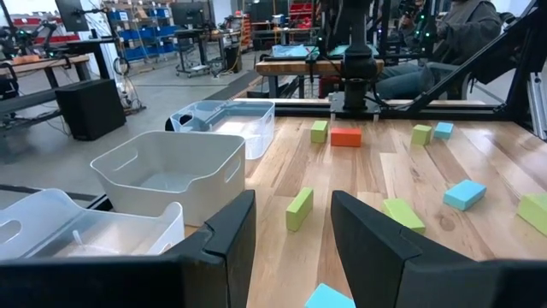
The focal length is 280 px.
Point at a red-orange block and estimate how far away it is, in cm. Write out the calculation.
Position in the image: (344, 137)
Edge pixels: (330, 136), (360, 137)
Size in the image = √((360 - 330)² + (137 - 136)²) = 30 px
Actual size ≈ 5.9 cm
Depth = focal length · actual size / size in the image = 280 · 5.9 / 30 = 55.1 cm
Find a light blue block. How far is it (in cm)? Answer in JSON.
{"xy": [467, 192], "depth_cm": 37.5}
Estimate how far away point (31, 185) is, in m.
2.202
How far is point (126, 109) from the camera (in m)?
3.851
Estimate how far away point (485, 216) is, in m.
0.351
